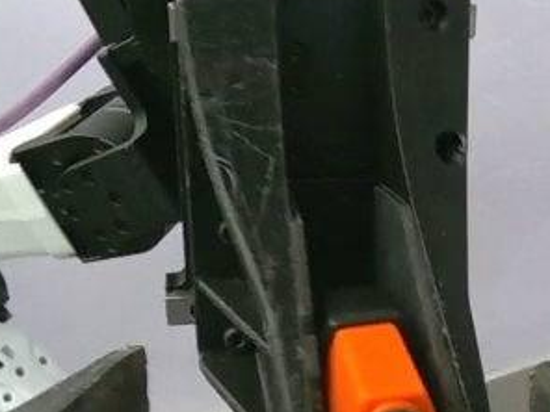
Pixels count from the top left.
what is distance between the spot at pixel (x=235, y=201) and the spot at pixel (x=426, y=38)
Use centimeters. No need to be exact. 6 cm
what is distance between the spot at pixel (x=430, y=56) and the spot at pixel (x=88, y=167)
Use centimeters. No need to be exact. 18 cm
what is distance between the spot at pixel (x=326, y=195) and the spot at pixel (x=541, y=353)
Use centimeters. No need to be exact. 68 cm
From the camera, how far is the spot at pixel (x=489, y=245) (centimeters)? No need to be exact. 79 cm
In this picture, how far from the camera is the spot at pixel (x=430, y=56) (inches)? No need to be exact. 8 in
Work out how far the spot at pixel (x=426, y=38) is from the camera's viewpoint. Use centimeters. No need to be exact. 19 cm
